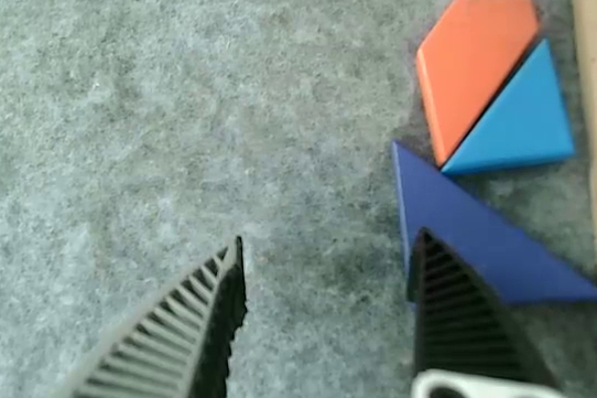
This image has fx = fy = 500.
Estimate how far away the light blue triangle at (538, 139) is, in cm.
13.0
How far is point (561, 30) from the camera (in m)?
0.15
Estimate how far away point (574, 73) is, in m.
0.14
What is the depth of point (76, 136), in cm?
18.1
